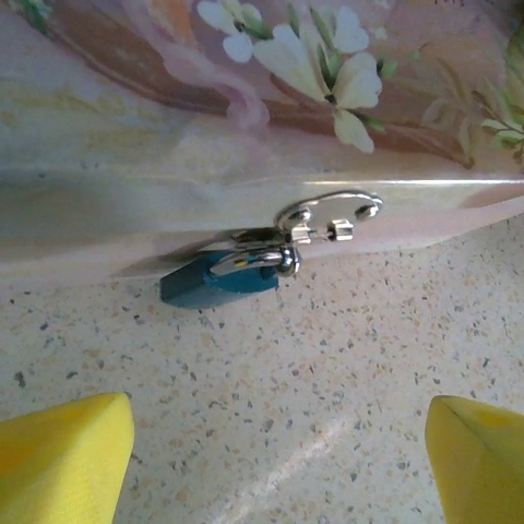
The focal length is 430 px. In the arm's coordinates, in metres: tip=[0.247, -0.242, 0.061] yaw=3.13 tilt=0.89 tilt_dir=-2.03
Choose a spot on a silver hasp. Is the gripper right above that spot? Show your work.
Silver hasp: at (334, 213)
Where the gripper would land: (205, 409)
Error right in the picture ≈ -0.002 m
Error up in the picture ≈ 0.037 m
Picture right, in the arm's axes = (cos(yaw), sin(yaw)) = (cos(3.13), sin(3.13)) = (-1.000, 0.012)
Picture up, in the arm's axes = (-sin(yaw), cos(yaw)) = (-0.012, -1.000)
Move = error right * picture right + error up * picture up = -0.002 * (-1.000, 0.012) + 0.037 * (-0.012, -1.000) = (0.002, -0.037) m
New position = tip + move = (0.247, -0.242) + (0.002, -0.037) = (0.249, -0.279) m
Length of the move = sqrt(0.002^2 + (-0.037)^2) = 0.037 m
Lined up (within 0.02 m)? 0.037 >= 0.02, so no
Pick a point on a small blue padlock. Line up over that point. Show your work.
Small blue padlock: at (217, 278)
Where the gripper would land: (205, 409)
Error right in the picture ≈ -0.012 m (measured parallel to the ground, though from here the point appears right of the landing spot)
Error up in the picture ≈ 0.032 m
Picture right, in the arm's axes = (cos(yaw), sin(yaw)) = (cos(3.13), sin(3.13)) = (-1.000, 0.012)
Picture up, in the arm's axes = (-sin(yaw), cos(yaw)) = (-0.012, -1.000)
Move = error right * picture right + error up * picture up = -0.012 * (-1.000, 0.012) + 0.032 * (-0.012, -1.000) = (0.012, -0.032) m
New position = tip + move = (0.247, -0.242) + (0.012, -0.032) = (0.259, -0.274) m
Length of the move = sqrt(0.012^2 + (-0.032)^2) = 0.034 m
Lined up to begin with (within 0.02 m)? 0.034 >= 0.02, so no
